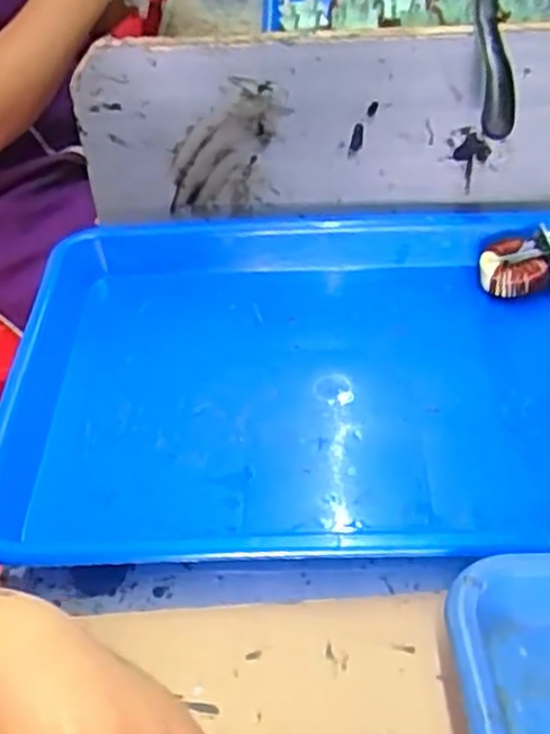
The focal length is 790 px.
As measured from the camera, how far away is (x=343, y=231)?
0.497m

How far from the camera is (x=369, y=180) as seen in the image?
1.663ft

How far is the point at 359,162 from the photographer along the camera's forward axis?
499 millimetres

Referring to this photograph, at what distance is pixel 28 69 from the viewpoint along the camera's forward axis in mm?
762

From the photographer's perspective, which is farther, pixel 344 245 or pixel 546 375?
pixel 344 245

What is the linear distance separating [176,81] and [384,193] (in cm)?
14.2

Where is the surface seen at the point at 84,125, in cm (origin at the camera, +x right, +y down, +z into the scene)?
(-11.3, -14.2, 49.0)

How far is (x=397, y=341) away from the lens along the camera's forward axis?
44.9 cm

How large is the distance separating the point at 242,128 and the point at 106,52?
86mm

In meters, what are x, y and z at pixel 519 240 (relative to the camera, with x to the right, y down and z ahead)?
(0.145, -0.073, 0.474)

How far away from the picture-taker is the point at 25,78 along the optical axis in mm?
764

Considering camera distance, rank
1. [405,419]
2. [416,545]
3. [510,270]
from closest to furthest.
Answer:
[416,545]
[405,419]
[510,270]

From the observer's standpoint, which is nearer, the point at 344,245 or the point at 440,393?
the point at 440,393

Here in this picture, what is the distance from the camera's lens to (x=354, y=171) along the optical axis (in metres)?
0.503

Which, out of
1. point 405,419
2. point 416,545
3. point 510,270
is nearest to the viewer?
point 416,545

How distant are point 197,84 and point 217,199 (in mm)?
72

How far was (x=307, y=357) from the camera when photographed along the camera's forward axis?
17.51 inches

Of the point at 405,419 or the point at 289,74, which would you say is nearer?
the point at 405,419

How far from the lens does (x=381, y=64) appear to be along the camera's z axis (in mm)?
458

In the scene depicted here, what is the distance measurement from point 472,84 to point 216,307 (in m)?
0.195

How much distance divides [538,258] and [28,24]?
527 millimetres

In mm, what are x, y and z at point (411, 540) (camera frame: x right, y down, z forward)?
(56, 71, 315)

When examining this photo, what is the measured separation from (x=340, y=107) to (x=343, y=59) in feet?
0.089
